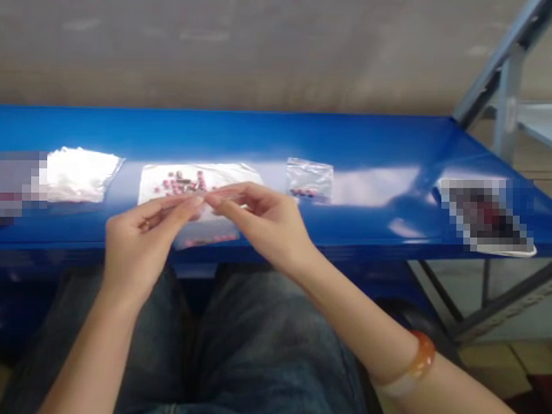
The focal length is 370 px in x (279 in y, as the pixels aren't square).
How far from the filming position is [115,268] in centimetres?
30.3

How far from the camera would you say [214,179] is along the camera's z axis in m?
0.525

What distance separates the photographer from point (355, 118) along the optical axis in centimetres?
76.9

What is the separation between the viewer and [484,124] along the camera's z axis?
788 millimetres

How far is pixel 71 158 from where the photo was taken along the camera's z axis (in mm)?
486

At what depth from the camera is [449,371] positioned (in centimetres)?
32.5

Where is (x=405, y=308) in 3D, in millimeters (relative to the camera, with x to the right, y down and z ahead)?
(145, 146, 490)

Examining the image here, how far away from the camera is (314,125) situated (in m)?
0.737

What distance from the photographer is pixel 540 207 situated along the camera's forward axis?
61.1cm

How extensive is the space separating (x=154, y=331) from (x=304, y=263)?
0.965 feet

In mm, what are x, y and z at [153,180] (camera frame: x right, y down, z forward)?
(-172, -49, 508)

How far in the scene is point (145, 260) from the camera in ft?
1.007

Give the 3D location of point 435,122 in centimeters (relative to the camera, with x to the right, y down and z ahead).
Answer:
(34.0, -24.0, 79.0)

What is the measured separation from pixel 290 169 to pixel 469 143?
49.5cm
